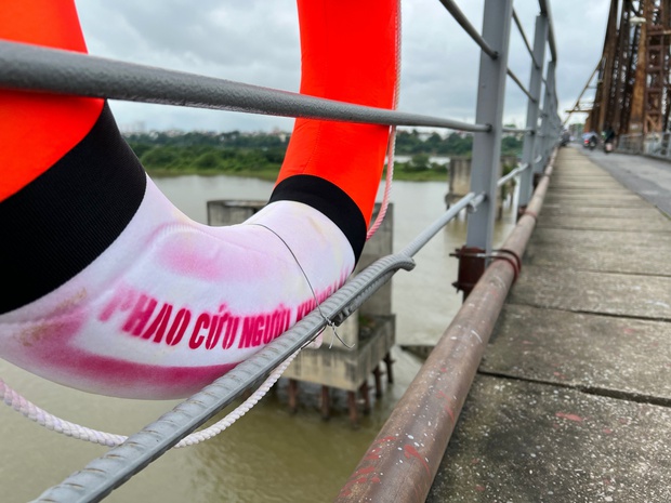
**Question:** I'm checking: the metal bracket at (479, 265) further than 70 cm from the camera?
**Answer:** yes

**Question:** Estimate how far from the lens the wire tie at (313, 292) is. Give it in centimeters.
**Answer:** The depth is 79.9 cm.

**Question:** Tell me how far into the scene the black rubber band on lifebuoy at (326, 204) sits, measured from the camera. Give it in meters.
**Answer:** The camera is 0.859 m from the black rubber band on lifebuoy at (326, 204).

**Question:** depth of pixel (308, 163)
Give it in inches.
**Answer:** Estimated at 34.9 in.

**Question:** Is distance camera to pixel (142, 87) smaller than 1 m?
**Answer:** yes

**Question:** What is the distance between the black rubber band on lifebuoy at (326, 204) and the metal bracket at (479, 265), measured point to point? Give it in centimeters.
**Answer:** I'd say 86.5 cm.

